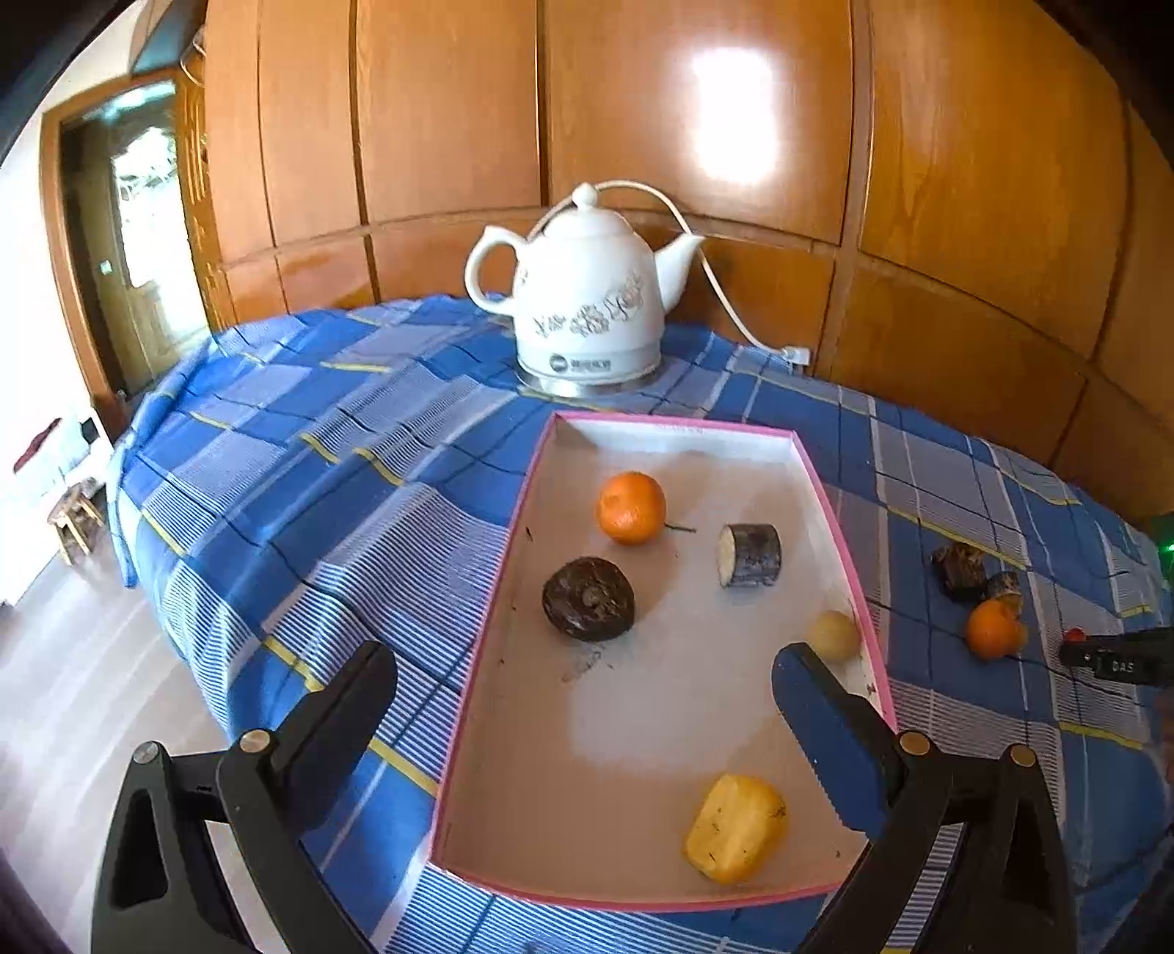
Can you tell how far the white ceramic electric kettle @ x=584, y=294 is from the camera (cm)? 36 centimetres
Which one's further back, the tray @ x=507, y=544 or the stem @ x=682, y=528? the stem
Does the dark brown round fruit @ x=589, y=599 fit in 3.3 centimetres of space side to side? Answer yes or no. no
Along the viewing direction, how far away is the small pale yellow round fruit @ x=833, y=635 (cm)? 20 centimetres
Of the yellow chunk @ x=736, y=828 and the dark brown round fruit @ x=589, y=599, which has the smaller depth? the yellow chunk
